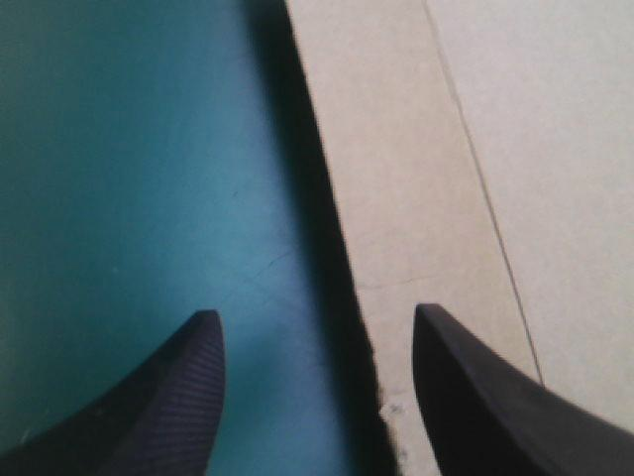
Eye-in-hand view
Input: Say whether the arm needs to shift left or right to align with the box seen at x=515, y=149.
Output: right
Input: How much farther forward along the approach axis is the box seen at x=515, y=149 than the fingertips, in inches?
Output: 5.9
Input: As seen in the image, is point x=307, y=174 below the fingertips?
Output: no
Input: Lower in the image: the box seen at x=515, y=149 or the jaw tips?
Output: the jaw tips
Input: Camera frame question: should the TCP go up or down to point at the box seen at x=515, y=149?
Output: up
